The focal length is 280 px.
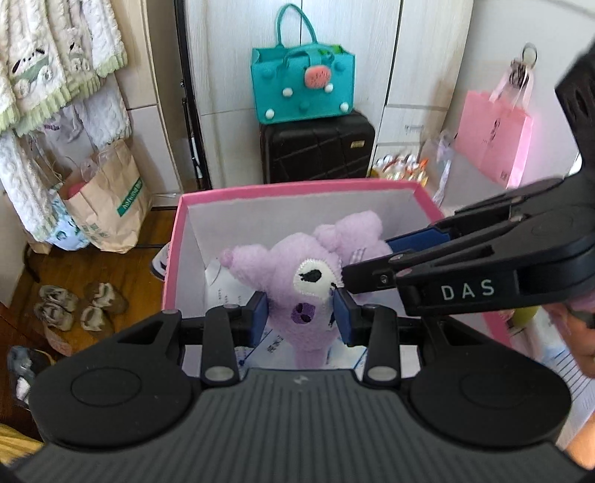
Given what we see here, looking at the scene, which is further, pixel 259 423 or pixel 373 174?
pixel 373 174

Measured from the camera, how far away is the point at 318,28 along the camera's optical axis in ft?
2.377

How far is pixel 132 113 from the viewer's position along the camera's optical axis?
867 millimetres

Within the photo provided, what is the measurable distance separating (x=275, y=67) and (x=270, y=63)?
0.059ft

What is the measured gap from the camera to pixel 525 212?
0.101 meters

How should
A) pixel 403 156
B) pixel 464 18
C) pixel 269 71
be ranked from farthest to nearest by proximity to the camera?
pixel 403 156 → pixel 464 18 → pixel 269 71

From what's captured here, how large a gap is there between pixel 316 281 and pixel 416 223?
0.132 metres

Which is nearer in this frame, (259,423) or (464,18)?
(259,423)

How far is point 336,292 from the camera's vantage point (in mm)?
140

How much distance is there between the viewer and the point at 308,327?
0.150 meters

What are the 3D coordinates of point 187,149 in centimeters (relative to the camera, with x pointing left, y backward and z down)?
(51.3, -116.7, -36.8)

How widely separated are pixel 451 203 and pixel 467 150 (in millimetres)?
339

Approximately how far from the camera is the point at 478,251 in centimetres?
8.0

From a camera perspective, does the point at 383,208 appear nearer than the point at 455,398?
No

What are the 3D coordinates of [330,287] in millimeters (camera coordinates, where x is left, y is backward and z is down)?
(-17, -153, 33)

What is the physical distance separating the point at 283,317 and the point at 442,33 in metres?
1.164

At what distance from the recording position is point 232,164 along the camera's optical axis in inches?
41.31

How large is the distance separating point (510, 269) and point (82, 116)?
44.54 inches

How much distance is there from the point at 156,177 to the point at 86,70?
62.8 centimetres

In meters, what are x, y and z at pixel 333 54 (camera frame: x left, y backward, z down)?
(-0.093, -0.641, -0.474)

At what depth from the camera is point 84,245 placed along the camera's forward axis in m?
0.866

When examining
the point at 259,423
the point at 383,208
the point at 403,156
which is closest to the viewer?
the point at 259,423

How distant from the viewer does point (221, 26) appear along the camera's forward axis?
65.7 cm
